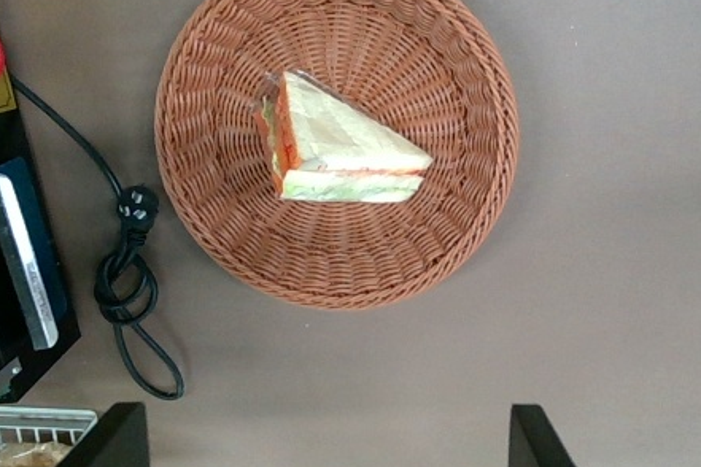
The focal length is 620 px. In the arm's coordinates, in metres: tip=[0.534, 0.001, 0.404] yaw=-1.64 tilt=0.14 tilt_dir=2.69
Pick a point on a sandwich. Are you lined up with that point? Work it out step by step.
Sandwich: pixel (344, 145)
Where the gripper would land: (382, 161)
Offset right in the picture ~ -0.027 m
Offset up in the picture ~ 0.015 m
Picture right, in the arm's axes = (cos(yaw), sin(yaw)) = (cos(-1.64), sin(-1.64)) = (-0.069, -0.998)
Picture up, in the arm's axes = (-sin(yaw), cos(yaw)) = (0.998, -0.069)
Move = offset right * picture right + offset up * picture up = -0.027 * (-0.069, -0.998) + 0.015 * (0.998, -0.069) = (0.017, 0.026) m
Target = tip + move = (0.534, 0.001) + (0.017, 0.026) = (0.551, 0.027) m
Distance to move = sqrt(0.017**2 + 0.026**2) = 0.031 m
Lined up (within 0.02 m)? 0.031 >= 0.02, so no
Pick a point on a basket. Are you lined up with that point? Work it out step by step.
Basket: pixel (407, 8)
Where the gripper would land: (382, 161)
Offset right in the picture ~ 0.019 m
Offset up in the picture ~ 0.113 m
Picture right, in the arm's axes = (cos(yaw), sin(yaw)) = (cos(-1.64), sin(-1.64)) = (-0.069, -0.998)
Picture up, in the arm's axes = (-sin(yaw), cos(yaw)) = (0.998, -0.069)
Move = offset right * picture right + offset up * picture up = 0.019 * (-0.069, -0.998) + 0.113 * (0.998, -0.069) = (0.111, -0.027) m
Target = tip + move = (0.534, 0.001) + (0.111, -0.027) = (0.645, -0.026) m
Distance to move = sqrt(0.111**2 + (-0.027)**2) = 0.114 m
Lined up (within 0.02 m)? 0.114 >= 0.02, so no
